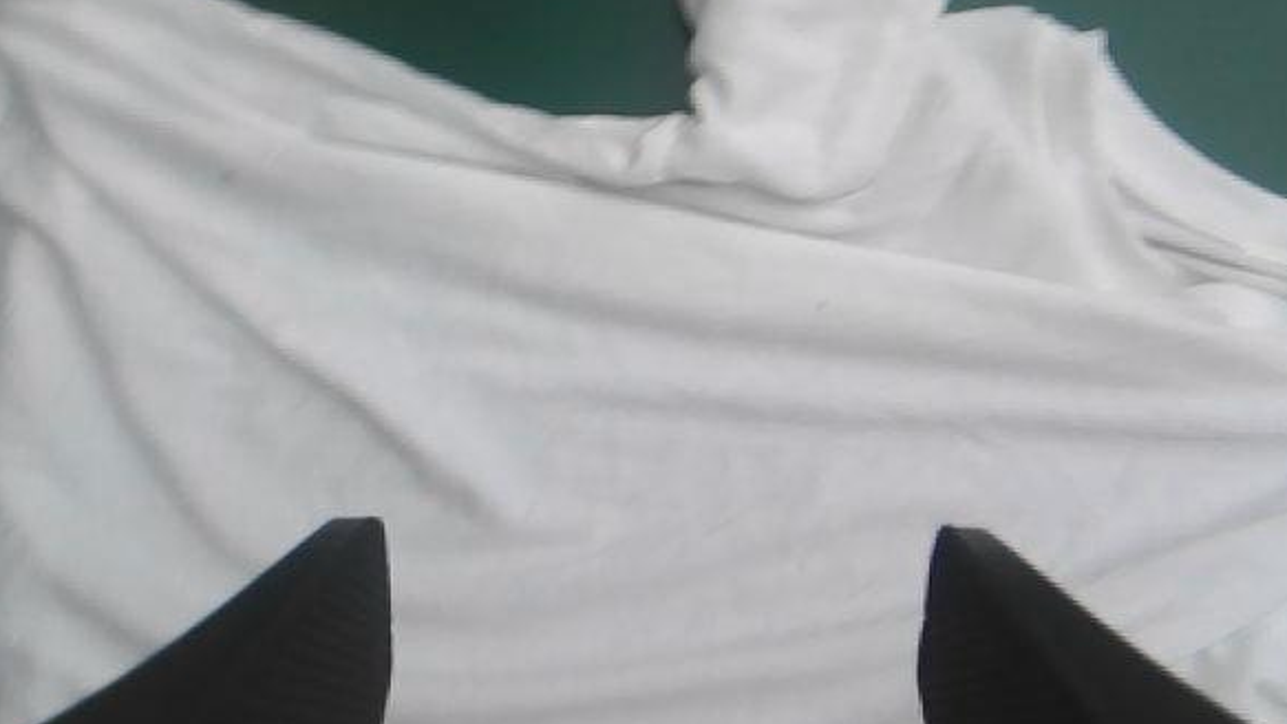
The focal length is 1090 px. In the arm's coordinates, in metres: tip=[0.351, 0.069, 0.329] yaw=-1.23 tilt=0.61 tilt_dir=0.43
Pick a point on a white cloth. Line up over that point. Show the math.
White cloth: pixel (661, 385)
Where the gripper would land: (688, 591)
Gap right in the picture ≈ -0.010 m
Gap up in the picture ≈ 0.067 m
Picture right, in the arm's axes = (cos(yaw), sin(yaw)) = (cos(-1.23), sin(-1.23)) = (0.334, -0.942)
Picture up, in the arm's axes = (-sin(yaw), cos(yaw)) = (0.942, 0.334)
Move = gap right × picture right + gap up × picture up = -0.010 × (0.334, -0.942) + 0.067 × (0.942, 0.334) = (0.060, 0.032) m
Target = tip + move = (0.351, 0.069) + (0.060, 0.032) = (0.411, 0.101) m
Length of the move = √(0.060² + 0.032²) = 0.068 m
Lined up to begin with (within 0.02 m)? 0.068 ≥ 0.02, so no
